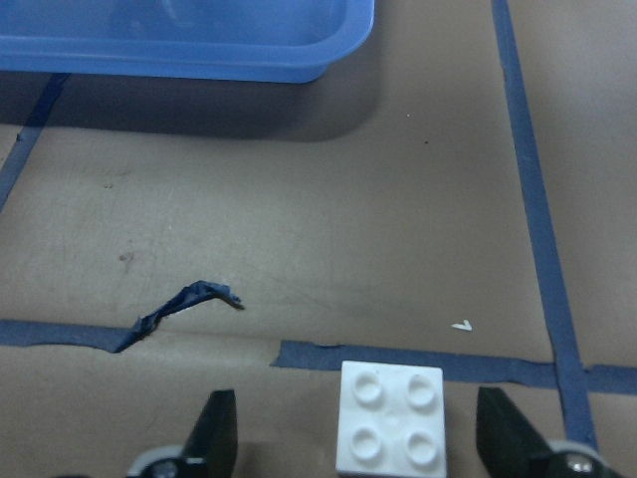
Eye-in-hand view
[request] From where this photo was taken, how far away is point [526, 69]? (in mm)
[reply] 245 mm
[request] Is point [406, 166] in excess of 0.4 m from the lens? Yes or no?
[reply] no
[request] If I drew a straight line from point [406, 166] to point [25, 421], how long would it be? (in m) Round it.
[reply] 0.18 m
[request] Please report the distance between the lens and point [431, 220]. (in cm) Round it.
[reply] 20 cm
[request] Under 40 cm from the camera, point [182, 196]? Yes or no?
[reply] yes
